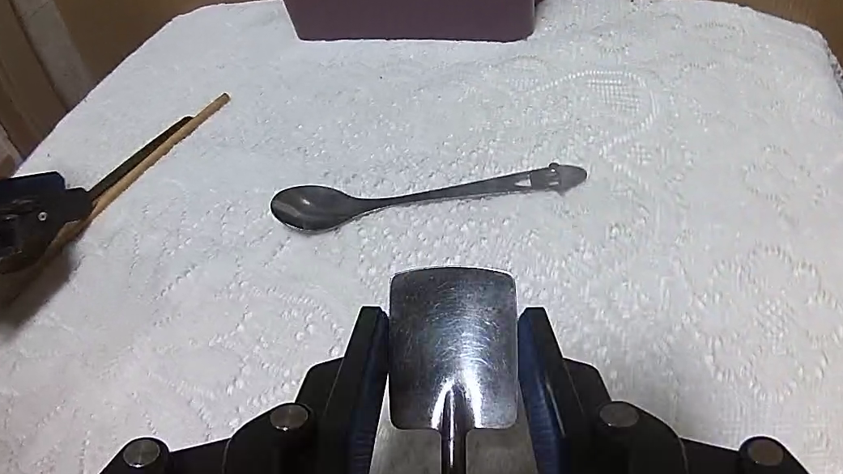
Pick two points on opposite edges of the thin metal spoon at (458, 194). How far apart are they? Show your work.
Actual size ≈ 13.5 cm
Endpoints: (272, 212), (577, 184)
Size in pixels = √((577 − 272)² + (212 − 184)²) = 306 px
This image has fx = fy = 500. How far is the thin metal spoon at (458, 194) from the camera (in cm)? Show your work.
Depth = focal length × actual size ÷ size in pixels = 500 × 13.5 ÷ 306 = 22.1 cm
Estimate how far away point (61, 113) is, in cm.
54.8
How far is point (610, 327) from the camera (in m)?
0.160
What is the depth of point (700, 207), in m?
0.187
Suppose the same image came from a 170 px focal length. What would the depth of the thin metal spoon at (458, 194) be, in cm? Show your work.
Depth = focal length × actual size ÷ size in pixels = 170 × 13.5 ÷ 306 = 7.5 cm
